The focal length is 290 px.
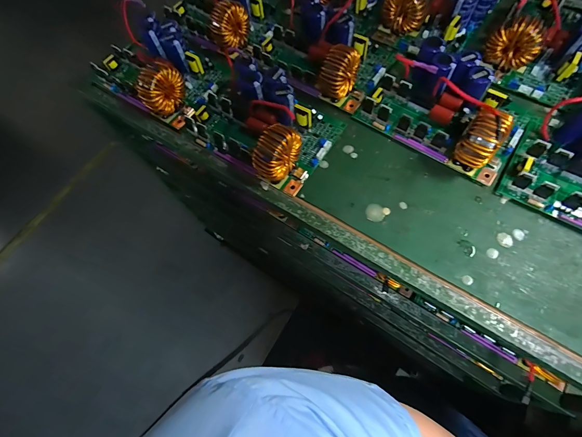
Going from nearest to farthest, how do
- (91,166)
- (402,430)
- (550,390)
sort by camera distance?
(402,430)
(550,390)
(91,166)

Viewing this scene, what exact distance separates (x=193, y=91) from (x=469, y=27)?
43.9 cm

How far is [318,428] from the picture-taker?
196 millimetres

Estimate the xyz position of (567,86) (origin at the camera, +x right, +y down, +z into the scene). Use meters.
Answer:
(0.380, -0.182, 0.401)

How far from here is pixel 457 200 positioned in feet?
1.185

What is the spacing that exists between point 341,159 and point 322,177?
3.6cm

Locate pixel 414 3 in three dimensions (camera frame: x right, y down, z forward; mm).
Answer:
(177, -308, 419)

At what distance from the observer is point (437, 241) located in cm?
34.3

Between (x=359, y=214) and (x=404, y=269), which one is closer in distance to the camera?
(x=404, y=269)

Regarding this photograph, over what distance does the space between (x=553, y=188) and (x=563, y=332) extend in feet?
0.502

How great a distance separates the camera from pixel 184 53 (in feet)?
1.475

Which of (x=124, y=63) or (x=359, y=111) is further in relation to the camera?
(x=124, y=63)

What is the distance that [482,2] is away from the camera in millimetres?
421

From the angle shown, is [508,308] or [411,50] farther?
[411,50]

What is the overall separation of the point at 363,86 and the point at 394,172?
0.151 metres

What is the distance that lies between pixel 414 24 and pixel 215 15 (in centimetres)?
30.6

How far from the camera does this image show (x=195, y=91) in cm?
46.1

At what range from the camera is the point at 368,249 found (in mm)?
335

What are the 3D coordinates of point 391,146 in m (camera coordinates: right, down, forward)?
(0.136, -0.097, 0.394)

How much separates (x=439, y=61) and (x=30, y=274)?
61.46 inches

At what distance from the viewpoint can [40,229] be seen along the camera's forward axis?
1244 millimetres

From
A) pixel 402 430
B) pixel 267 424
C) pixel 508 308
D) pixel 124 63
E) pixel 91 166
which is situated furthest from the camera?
pixel 91 166

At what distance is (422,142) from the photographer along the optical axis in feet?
1.271
